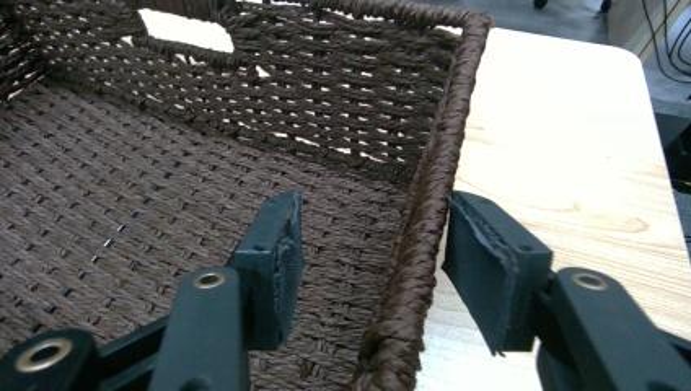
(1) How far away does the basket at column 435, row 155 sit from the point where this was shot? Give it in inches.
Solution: 4.2 inches
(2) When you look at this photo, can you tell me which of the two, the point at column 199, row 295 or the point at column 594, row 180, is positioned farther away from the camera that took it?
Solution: The point at column 594, row 180
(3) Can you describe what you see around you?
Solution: A dark brown woven basket with a handle opening in its side sits on a light wood-grain tabletop. My two dark gripper fingers are on either side of the basket's rim. Beyond the table, a grey floor and some dark cables are visible.
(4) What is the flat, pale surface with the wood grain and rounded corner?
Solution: It is a tabletop.
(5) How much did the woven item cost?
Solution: I can't tell from the photo.
